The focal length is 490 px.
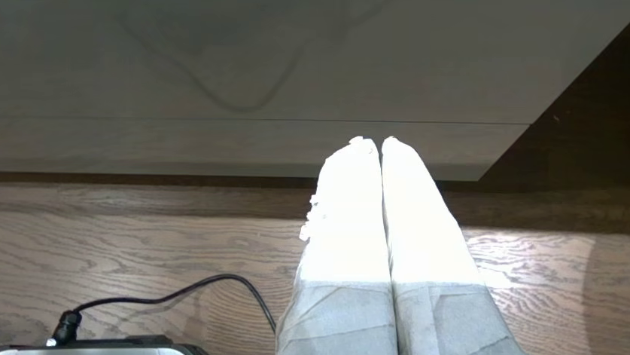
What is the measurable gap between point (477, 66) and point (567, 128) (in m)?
0.58

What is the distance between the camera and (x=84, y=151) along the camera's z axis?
747 millimetres

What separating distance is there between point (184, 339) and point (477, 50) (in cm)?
69.3

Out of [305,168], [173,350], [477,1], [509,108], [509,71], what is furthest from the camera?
[305,168]

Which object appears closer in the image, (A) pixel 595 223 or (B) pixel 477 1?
(B) pixel 477 1

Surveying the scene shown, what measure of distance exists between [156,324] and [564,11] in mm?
786

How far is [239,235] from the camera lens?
0.89m

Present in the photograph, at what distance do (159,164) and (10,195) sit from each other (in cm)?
35.8

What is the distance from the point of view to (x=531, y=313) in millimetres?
811

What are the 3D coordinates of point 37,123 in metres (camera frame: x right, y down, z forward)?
(-0.355, -0.068, 0.636)

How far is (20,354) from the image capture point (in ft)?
1.98

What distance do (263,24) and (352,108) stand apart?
0.584 feet

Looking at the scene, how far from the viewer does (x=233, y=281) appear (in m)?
0.87

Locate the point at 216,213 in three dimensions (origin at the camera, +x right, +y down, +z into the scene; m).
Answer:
(-0.181, 0.069, 0.908)

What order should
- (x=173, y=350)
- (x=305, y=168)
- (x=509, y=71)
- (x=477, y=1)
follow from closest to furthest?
(x=477, y=1) → (x=509, y=71) → (x=173, y=350) → (x=305, y=168)

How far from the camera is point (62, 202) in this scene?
0.93 metres

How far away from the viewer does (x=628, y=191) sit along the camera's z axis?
85.8cm

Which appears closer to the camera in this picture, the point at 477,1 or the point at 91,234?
the point at 477,1

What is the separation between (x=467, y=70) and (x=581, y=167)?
0.57m

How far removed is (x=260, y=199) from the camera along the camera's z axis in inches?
35.82

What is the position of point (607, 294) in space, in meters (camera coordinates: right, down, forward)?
(0.513, 0.204, 0.811)

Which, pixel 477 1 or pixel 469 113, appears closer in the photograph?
pixel 477 1

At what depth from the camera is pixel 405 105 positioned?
51.6cm
